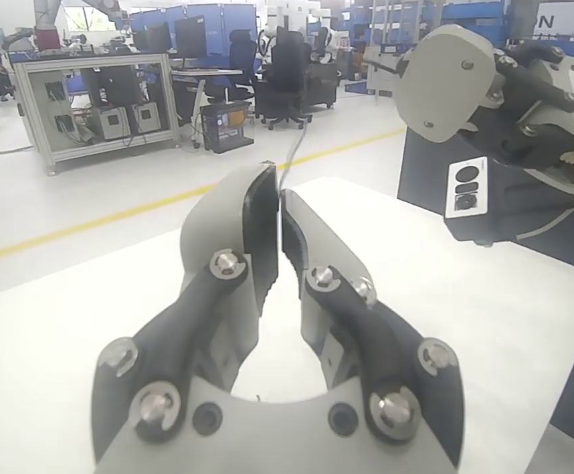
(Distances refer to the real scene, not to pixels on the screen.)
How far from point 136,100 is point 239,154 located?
4.257ft

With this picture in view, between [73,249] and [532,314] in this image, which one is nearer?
[532,314]

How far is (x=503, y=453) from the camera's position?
302 mm

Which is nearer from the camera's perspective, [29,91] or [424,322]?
[424,322]

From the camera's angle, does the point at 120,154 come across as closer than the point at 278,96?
Yes

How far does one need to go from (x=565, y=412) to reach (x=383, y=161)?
2358 millimetres

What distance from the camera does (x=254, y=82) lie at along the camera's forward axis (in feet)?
12.807

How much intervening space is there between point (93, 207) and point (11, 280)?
0.776 m

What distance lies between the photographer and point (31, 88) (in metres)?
2.306

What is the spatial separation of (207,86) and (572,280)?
351.1cm

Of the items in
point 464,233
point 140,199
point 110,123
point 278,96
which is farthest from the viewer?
point 278,96

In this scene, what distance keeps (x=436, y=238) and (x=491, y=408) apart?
1.060 ft

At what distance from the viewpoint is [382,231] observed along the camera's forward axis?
63.2cm

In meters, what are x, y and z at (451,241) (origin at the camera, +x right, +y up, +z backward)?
(0.301, -0.008, -0.594)

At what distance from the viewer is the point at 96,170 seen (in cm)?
282.3

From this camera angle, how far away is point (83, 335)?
0.419 metres

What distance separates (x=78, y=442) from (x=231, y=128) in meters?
3.172

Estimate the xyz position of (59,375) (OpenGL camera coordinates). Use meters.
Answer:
(-0.263, -0.160, -0.373)

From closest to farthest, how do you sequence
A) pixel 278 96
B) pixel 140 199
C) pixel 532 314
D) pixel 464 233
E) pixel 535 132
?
1. pixel 535 132
2. pixel 464 233
3. pixel 532 314
4. pixel 140 199
5. pixel 278 96

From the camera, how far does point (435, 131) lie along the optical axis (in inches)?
7.18

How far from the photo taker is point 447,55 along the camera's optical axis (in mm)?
151

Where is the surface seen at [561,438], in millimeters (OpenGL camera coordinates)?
(803, -594, -949)

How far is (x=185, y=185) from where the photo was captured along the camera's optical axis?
99.09 inches
